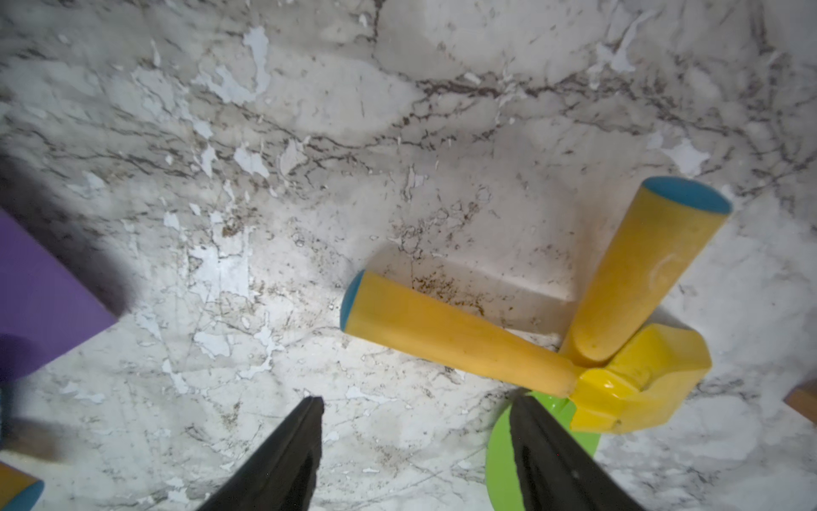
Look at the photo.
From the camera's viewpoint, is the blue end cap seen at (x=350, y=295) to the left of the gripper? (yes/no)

Yes.

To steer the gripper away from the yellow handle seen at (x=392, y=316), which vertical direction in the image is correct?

Down.

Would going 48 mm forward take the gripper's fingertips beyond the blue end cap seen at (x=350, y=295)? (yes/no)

Yes.

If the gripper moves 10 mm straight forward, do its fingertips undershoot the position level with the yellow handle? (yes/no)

Yes.

